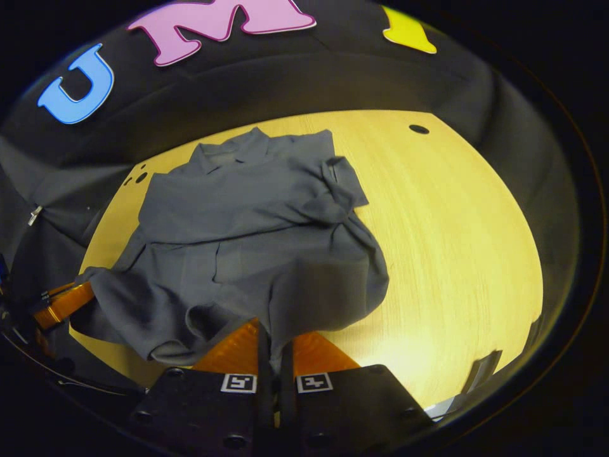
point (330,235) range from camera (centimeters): 27.7
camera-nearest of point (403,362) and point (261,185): point (403,362)
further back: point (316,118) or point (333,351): point (316,118)
